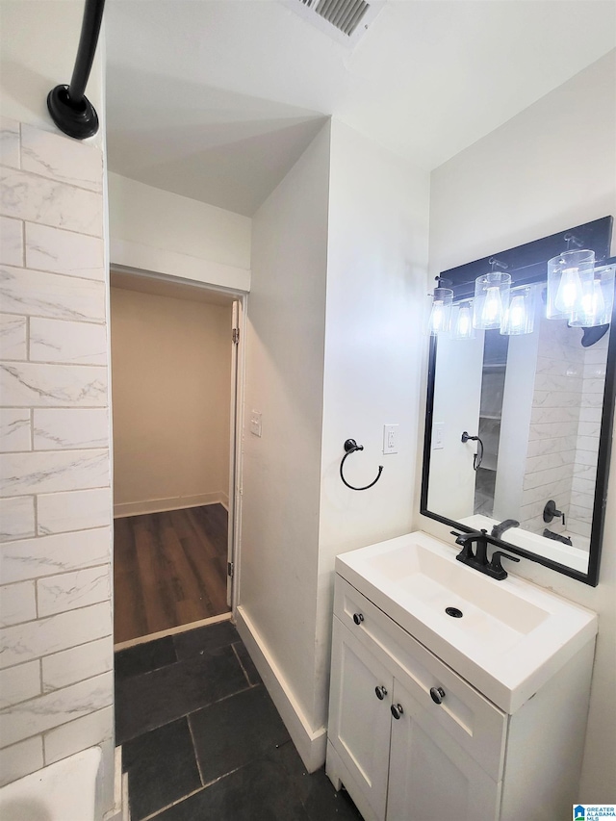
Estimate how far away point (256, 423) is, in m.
1.790
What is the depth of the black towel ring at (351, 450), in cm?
124.6
